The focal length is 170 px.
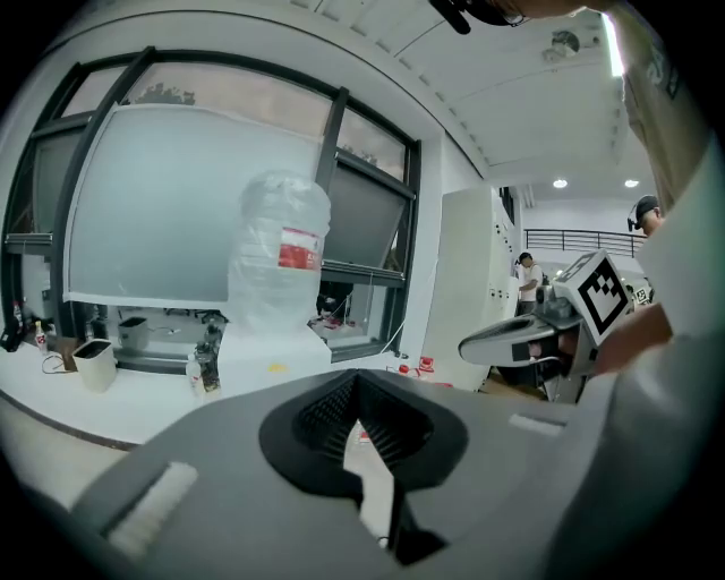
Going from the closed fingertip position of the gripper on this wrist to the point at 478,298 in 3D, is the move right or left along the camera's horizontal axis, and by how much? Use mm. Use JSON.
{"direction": "right", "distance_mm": 815}

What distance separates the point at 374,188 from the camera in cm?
130.5

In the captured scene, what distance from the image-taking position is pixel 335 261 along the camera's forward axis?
3.995ft

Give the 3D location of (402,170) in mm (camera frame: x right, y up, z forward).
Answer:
(448, 1200, 1528)

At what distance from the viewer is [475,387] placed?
1.284 metres

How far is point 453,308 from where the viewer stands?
3.885 ft

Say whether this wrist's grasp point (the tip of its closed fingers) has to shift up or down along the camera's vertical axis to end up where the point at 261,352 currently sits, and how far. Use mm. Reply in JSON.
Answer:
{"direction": "down", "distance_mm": 109}

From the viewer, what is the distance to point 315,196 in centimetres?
42.8

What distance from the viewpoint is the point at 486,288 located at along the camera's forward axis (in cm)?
99.6

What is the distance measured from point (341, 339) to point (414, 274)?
879 mm

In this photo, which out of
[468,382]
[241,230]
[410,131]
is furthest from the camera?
[410,131]

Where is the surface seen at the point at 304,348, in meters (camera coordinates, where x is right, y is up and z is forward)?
(-0.151, -0.169, 0.444)

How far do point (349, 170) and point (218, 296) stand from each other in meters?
1.223

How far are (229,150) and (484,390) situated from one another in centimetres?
286.1

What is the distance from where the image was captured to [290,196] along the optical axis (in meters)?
0.372

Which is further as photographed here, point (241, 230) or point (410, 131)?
point (410, 131)

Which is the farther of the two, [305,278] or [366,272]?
[366,272]

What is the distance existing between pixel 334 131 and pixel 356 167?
306 millimetres

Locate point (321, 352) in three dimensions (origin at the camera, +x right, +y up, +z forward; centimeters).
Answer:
(-10.7, -18.7, 46.1)

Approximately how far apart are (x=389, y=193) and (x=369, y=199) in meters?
0.244

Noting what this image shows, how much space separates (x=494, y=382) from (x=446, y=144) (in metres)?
2.613

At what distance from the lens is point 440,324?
1.266 meters

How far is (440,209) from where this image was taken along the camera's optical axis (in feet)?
4.321

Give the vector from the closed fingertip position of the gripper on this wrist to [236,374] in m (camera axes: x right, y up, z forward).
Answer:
(-0.298, -0.153, 0.217)

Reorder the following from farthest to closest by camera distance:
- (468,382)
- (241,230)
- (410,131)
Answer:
(410,131) → (468,382) → (241,230)

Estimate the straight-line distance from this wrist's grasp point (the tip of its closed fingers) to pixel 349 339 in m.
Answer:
1.480
